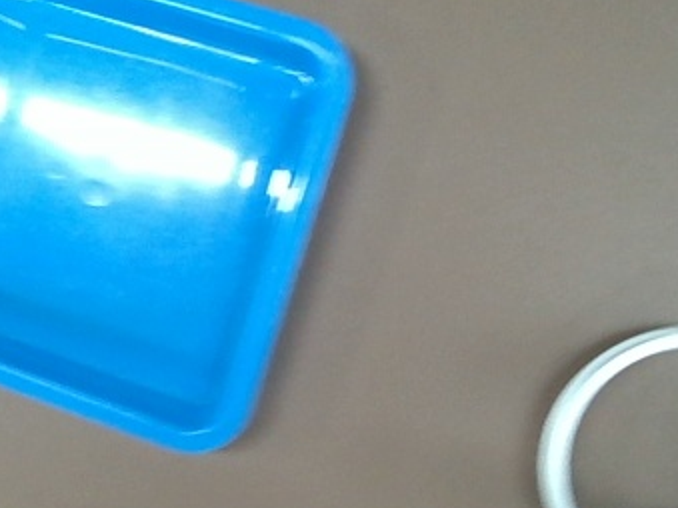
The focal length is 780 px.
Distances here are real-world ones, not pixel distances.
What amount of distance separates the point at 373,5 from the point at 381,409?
0.24 meters

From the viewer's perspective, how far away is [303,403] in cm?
48.0

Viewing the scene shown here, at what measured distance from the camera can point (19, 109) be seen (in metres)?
0.48

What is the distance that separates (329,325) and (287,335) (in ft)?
0.09

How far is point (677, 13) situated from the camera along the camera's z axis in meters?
0.47

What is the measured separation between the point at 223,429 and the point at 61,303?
13.7 centimetres

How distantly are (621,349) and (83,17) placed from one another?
15.00 inches

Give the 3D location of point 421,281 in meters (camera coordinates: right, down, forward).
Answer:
(0.048, 0.017, 0.475)

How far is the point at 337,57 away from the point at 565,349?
0.22 metres

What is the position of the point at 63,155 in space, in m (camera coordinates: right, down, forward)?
(-0.177, -0.064, 0.483)

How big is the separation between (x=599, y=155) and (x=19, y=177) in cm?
35.6

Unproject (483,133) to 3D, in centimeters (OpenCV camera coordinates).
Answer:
(8.3, -7.1, 47.2)

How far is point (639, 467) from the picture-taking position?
473mm

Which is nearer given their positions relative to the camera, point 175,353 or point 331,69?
point 331,69

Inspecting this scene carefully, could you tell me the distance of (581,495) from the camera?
1.556 ft

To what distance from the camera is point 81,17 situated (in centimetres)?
48.0

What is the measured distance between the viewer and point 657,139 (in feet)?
1.53

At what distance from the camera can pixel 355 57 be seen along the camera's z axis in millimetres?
474

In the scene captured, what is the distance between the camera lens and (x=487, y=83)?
471 mm

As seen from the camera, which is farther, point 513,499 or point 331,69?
point 513,499
